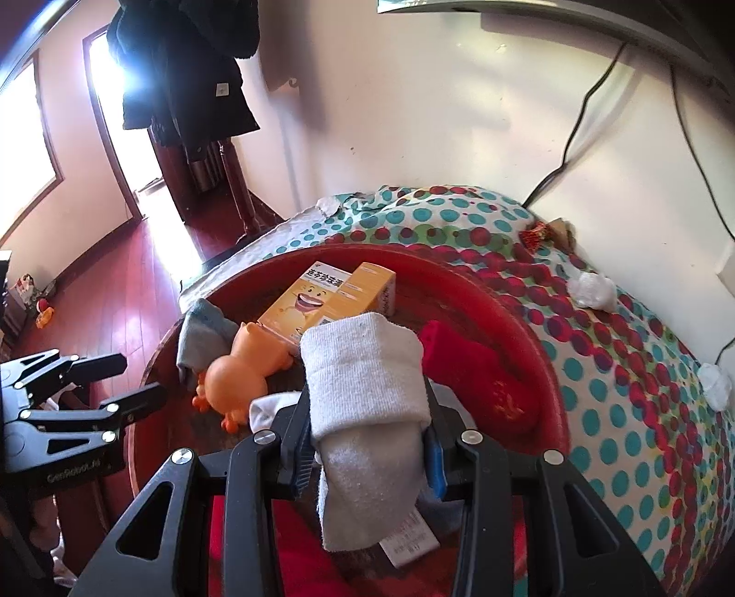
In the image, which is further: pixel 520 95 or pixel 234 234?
pixel 234 234

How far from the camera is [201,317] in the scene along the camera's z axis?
0.21 m

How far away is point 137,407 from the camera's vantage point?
0.12 m

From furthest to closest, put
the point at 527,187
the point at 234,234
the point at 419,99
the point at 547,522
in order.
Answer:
the point at 234,234 > the point at 419,99 > the point at 527,187 > the point at 547,522

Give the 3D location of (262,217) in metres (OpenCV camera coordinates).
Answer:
(-0.580, -0.526, 1.429)

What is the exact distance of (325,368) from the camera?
0.10 meters

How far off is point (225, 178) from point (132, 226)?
110.6cm

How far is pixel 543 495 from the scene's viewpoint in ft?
0.17

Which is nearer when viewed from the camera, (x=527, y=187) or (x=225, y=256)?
(x=527, y=187)

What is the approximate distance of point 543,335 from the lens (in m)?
0.24

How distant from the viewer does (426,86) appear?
0.35 m

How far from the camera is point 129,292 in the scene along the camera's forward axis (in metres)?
1.28

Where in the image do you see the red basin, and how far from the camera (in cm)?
(490, 305), 22.2 cm

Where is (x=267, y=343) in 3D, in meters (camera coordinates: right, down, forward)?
(-0.073, 0.022, 0.196)

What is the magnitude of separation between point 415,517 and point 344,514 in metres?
0.08

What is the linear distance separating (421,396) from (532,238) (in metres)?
0.32

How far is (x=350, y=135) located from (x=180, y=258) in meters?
1.37

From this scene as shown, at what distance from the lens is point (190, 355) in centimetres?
18.7
